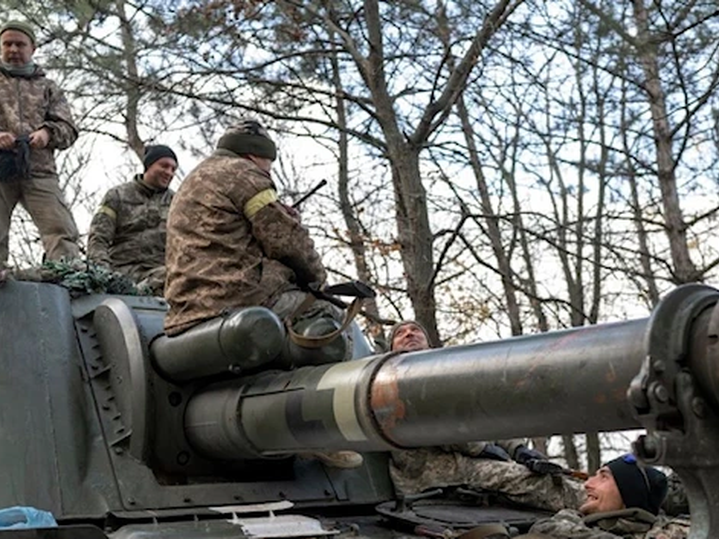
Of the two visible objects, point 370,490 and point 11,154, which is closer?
point 370,490

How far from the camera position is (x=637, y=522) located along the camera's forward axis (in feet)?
15.6

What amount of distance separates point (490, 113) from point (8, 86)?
5.30m

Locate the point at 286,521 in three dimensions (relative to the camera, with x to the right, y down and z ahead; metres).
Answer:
(-0.25, 0.87, 4.55)

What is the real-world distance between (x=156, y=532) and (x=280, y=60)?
786 cm

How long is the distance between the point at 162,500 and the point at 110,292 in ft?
4.21

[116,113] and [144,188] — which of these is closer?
[144,188]

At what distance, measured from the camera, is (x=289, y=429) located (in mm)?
4535

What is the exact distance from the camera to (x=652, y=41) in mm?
9530

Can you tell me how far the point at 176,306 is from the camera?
5.23 meters

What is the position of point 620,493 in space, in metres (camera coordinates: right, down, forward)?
(1.00, 0.86, 5.05)

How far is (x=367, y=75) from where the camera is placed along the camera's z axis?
11.5 m

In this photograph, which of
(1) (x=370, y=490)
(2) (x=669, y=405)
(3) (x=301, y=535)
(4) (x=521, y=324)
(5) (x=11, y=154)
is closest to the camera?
(2) (x=669, y=405)

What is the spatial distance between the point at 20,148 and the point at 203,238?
269 centimetres

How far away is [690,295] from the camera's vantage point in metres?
3.09

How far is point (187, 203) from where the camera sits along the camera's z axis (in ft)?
17.3

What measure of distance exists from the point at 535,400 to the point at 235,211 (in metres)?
2.10

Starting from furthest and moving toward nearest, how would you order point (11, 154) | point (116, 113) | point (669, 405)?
point (116, 113) > point (11, 154) > point (669, 405)

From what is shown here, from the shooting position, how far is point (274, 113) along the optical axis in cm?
1190

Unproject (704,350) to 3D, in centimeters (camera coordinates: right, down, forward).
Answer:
(78, 18, 299)

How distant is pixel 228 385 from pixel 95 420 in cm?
59

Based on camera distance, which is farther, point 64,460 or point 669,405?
point 64,460

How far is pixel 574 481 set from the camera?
572cm
